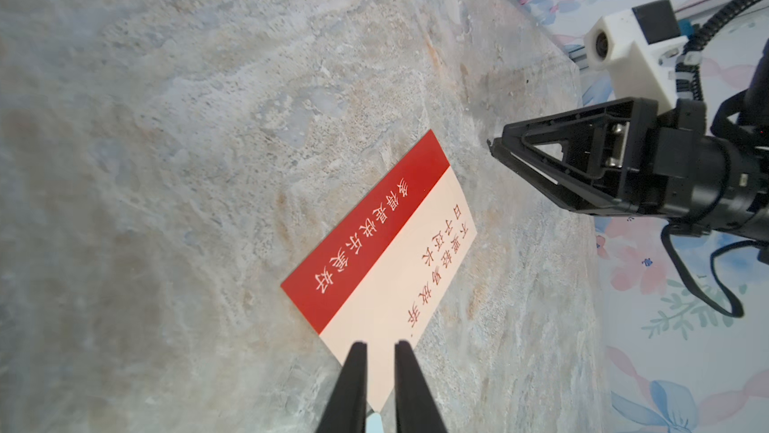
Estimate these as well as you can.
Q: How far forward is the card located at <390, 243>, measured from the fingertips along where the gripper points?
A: ~3.4 inches
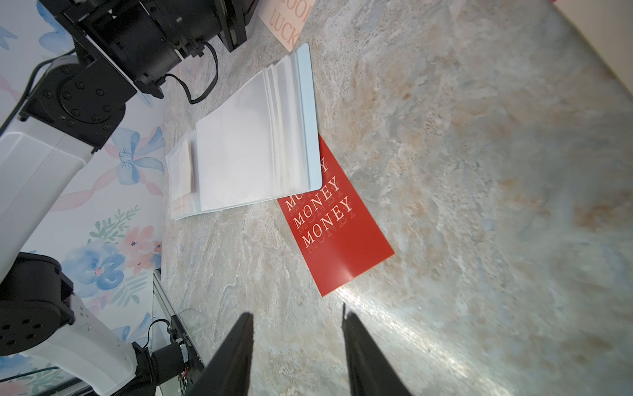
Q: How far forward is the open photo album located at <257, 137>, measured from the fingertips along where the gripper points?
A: ~9.2 inches
